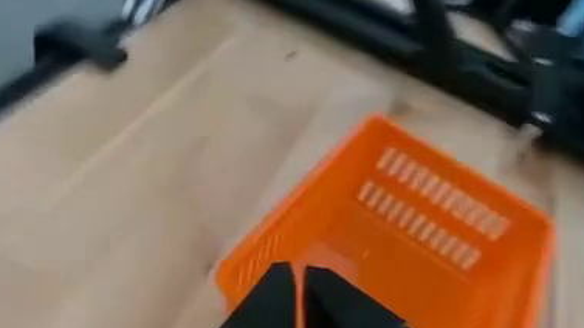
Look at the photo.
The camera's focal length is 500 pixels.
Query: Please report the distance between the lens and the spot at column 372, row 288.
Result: ~26.7 cm.
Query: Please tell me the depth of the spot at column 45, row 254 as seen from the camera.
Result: ~22.5 cm.
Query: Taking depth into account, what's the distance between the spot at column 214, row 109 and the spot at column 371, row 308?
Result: ~26.8 cm.
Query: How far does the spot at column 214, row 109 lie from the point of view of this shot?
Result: ~33.6 cm.
